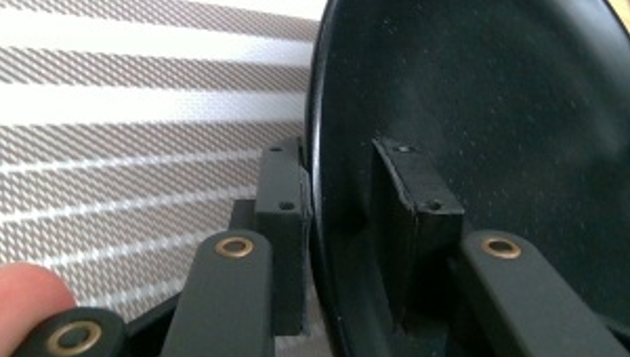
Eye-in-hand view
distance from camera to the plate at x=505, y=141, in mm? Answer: approximately 176 millimeters
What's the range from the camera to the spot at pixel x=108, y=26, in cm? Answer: approximately 13.9 centimeters
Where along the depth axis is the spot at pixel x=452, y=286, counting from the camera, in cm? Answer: approximately 7.7 centimeters
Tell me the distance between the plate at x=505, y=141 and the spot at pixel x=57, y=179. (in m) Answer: approximately 0.154 meters
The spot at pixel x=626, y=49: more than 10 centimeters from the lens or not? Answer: yes
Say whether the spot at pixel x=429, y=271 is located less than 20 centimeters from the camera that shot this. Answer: yes
